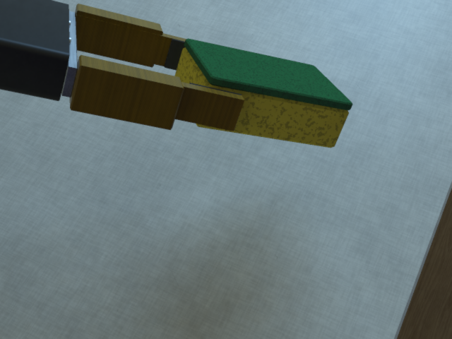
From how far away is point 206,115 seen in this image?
442 mm

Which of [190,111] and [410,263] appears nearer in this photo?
[190,111]

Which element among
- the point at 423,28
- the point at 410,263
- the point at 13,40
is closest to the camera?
the point at 13,40

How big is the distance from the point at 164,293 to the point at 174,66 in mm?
175

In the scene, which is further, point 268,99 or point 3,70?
point 268,99

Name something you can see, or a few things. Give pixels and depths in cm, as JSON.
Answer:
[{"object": "sponge", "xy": [269, 92], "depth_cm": 45.9}]

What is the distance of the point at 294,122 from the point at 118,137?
197 millimetres

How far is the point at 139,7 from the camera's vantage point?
696mm

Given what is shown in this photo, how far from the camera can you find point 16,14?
0.436m

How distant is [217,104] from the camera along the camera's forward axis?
17.32 inches

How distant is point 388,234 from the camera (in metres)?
0.551

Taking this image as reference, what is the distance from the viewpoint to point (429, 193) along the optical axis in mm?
569

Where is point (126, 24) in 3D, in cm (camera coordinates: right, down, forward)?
(-7.2, -10.6, 50.0)

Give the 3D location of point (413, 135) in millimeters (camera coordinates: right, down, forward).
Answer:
(165, -30, 601)

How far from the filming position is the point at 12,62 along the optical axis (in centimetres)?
39.7

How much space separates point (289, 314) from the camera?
519 millimetres

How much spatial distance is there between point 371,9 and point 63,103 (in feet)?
1.033

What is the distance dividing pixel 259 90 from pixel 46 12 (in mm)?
152
